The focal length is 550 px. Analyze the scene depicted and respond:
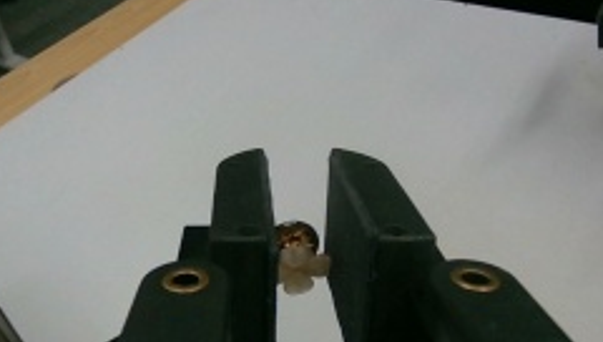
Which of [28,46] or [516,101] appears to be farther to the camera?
[28,46]

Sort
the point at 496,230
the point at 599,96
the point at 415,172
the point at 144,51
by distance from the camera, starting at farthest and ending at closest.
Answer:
1. the point at 144,51
2. the point at 599,96
3. the point at 415,172
4. the point at 496,230

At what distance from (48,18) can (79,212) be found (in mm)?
1894

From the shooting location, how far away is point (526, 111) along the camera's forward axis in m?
0.413

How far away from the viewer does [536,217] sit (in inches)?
13.25

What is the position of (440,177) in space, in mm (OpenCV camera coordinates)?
(90, 5, 367)

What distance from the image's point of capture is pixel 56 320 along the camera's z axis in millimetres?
287

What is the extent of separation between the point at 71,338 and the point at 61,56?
352 mm

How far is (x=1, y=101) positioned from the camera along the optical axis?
484 mm

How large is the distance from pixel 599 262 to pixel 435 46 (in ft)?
0.780

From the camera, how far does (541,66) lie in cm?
45.2

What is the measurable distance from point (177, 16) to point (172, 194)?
0.257 m

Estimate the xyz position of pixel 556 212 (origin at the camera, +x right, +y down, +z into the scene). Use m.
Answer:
(0.152, 0.026, 0.338)

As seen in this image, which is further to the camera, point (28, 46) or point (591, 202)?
point (28, 46)

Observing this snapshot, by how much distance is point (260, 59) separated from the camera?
19.09 inches

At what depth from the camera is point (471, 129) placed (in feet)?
1.317

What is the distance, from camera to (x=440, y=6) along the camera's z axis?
53.1 cm

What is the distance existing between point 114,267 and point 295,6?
33.6 centimetres

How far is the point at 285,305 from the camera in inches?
11.57

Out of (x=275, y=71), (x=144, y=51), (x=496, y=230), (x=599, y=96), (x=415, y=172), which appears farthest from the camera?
(x=144, y=51)

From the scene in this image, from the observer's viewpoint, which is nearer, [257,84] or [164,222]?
[164,222]

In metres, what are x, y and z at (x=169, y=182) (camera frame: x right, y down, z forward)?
(-0.091, 0.008, 0.370)

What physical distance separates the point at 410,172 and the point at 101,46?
0.351m
